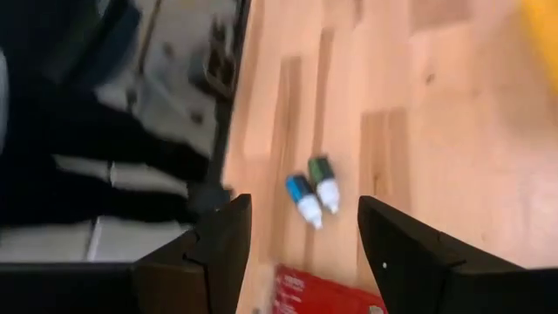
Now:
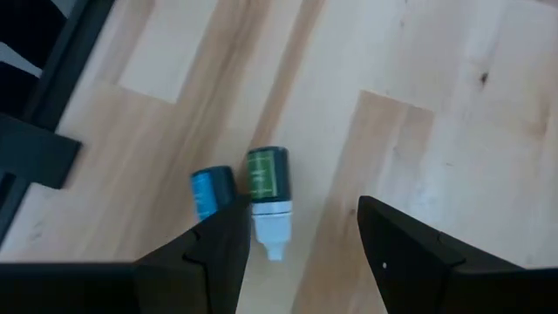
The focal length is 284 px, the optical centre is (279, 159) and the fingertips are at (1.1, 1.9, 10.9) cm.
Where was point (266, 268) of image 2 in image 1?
[332, 219]
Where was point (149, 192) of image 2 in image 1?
[269, 198]
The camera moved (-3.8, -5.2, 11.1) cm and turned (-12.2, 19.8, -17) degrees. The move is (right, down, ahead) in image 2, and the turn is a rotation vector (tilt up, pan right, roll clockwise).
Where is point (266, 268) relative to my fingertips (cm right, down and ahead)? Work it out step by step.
Same point in image 1: (332, 219)
Lens distortion: small
Without the rotation = (332, 219) rotated by (12.2, -19.8, 17) degrees = (223, 156)
Parallax in y = 156 - 268 = -112 px
Pixels from centre = 156 - 159 = -3 px
Depth = (focal length * move down - pixels from centre * move ahead) / parallax = (284 * (-5.2) - (-3) * 11.1) / (-112) = (-1476.8 - (-33.3)) / (-112) = -1443.5 / (-112) = 12.9 cm
Right of the camera = (x - centre x) * depth / focal length = (266 - 279) * 12.9 / 284 = -0.6 cm
Down from the camera = (y - centre y) * depth / focal length = (268 - 159) * 12.9 / 284 = 5.0 cm
From the fingertips = (right, down, depth) - fingertips = (-0.6, 5.0, 12.9) - (1.1, 1.9, 10.9) = (-1.7, 3.1, 2.0) cm
Between the fingers? no
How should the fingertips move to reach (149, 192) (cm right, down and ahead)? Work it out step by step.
Same point in image 1: (269, 198)
Lens distortion: small
Without the rotation = (269, 198) rotated by (12.2, -19.8, 17) degrees = (164, 118)
Parallax in y = 118 - 192 = -74 px
Pixels from centre = 118 - 159 = -41 px
Depth = (focal length * move down - pixels from centre * move ahead) / parallax = (284 * (-5.2) - (-41) * 11.1) / (-74) = (-1476.8 - (-455.1)) / (-74) = -1021.7 / (-74) = 13.8 cm
Right of the camera = (x - centre x) * depth / focal length = (149 - 279) * 13.8 / 284 = -6.3 cm
Down from the camera = (y - centre y) * depth / focal length = (192 - 159) * 13.8 / 284 = 1.6 cm
From the fingertips = (right, down, depth) - fingertips = (-6.3, 1.6, 13.8) - (1.1, 1.9, 10.9) = (-7.4, -0.3, 2.9) cm
Between the fingers? no
